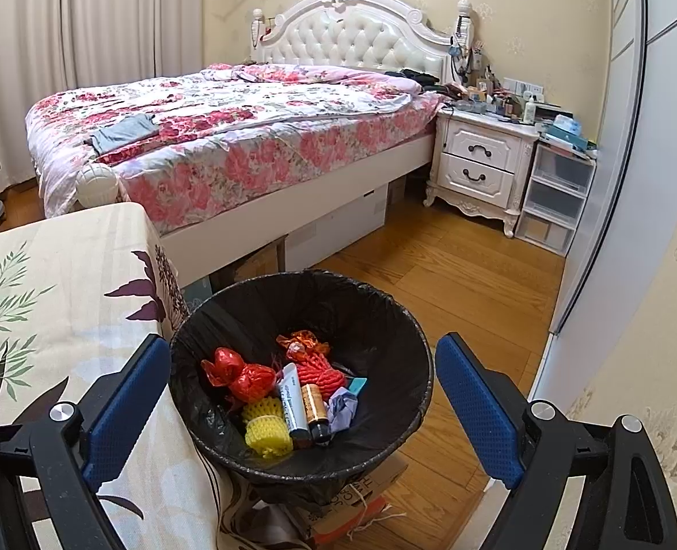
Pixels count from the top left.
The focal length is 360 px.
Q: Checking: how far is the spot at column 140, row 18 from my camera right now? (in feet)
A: Approximately 6.7 feet
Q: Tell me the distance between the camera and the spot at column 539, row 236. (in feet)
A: Approximately 5.3 feet
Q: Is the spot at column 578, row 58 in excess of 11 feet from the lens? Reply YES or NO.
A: NO
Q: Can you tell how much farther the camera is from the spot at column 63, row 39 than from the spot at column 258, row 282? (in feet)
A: Approximately 3.9 feet
